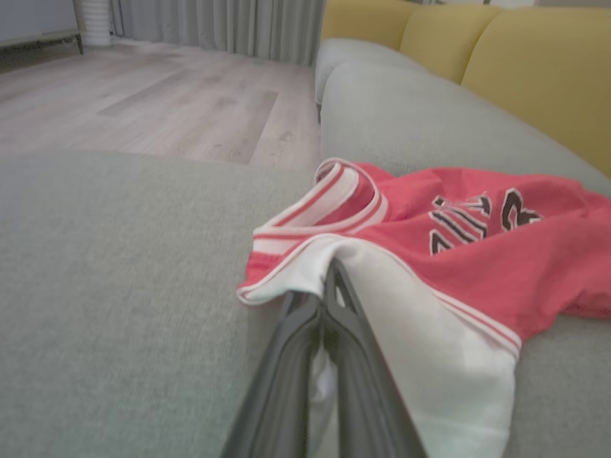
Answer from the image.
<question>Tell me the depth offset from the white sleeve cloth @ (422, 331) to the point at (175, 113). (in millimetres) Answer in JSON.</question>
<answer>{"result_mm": 1408}</answer>
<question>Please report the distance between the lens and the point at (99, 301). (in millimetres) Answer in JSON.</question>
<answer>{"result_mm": 163}</answer>
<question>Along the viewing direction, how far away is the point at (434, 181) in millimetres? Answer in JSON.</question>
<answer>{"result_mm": 305}</answer>
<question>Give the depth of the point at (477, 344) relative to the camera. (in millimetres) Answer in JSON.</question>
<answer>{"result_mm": 130}</answer>
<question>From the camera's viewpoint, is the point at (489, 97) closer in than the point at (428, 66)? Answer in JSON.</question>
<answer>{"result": true}</answer>
